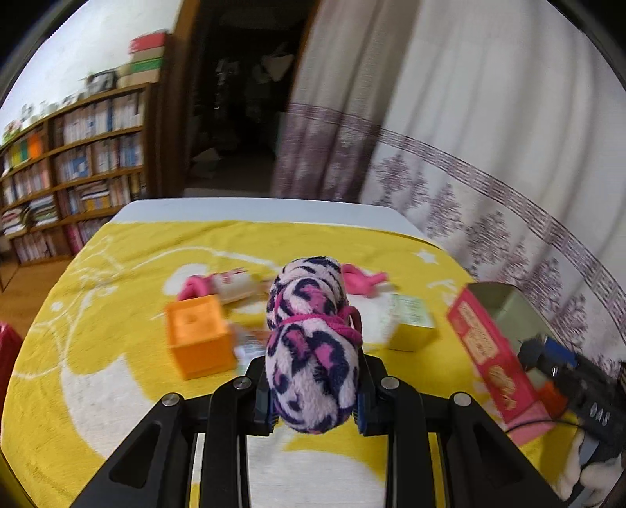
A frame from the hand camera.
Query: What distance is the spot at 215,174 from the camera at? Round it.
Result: approximately 261 centimetres
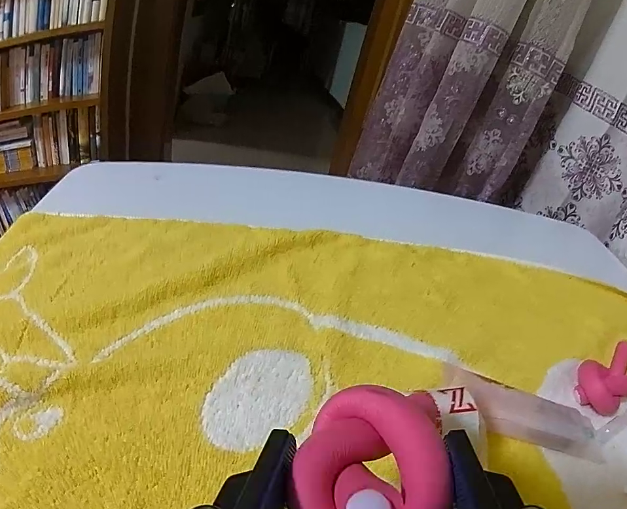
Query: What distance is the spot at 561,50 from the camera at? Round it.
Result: approximately 52 centimetres
